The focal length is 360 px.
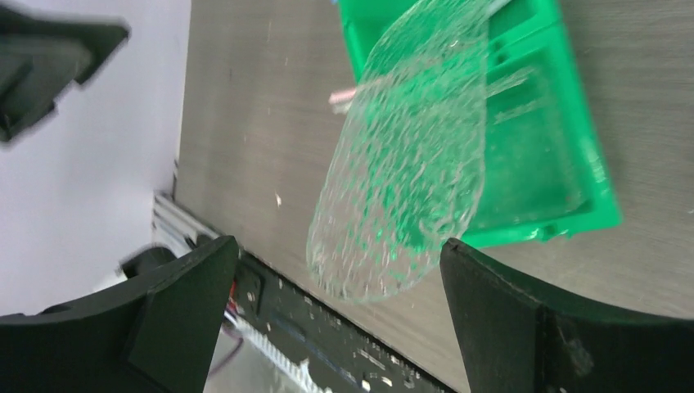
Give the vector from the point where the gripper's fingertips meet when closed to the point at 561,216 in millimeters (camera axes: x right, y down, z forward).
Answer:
(135, -9, 61)

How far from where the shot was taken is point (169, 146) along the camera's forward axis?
0.754 m

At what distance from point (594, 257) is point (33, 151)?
795mm

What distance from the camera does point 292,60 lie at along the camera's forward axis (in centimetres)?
46.7

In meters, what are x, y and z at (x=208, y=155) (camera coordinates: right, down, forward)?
(-0.238, -0.081, 0.625)

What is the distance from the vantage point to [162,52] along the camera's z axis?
2.272 feet

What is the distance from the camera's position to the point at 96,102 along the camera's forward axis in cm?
63.8

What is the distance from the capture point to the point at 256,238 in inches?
21.30

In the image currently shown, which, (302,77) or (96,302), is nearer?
(96,302)

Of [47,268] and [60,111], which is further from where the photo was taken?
[47,268]

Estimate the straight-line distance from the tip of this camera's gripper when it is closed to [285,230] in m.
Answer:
0.356

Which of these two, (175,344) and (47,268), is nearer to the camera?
(175,344)

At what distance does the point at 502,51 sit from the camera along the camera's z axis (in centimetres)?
22.5

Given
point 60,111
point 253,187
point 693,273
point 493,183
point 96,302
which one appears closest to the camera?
point 96,302

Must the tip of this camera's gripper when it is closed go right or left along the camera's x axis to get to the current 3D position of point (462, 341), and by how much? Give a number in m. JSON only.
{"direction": "right", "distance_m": 0.045}

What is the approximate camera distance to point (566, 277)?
10.82 inches

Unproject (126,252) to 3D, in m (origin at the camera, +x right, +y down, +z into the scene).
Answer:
(-0.471, 0.112, 0.766)

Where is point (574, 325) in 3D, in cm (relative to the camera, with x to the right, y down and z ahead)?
(4.2, 2.3, 6.4)

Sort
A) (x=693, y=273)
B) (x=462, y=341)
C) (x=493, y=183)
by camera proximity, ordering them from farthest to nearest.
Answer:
(x=493, y=183) > (x=693, y=273) > (x=462, y=341)

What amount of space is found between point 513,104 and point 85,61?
0.322 meters

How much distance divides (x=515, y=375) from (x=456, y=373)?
0.291 meters

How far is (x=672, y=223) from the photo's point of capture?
0.233 meters

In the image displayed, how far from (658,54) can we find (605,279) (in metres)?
0.158

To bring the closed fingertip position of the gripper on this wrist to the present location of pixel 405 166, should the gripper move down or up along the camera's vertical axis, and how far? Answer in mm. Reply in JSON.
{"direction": "up", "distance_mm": 44}

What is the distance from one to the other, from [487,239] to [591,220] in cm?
6.0

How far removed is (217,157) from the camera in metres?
0.606

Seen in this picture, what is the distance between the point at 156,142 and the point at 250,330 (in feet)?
1.470
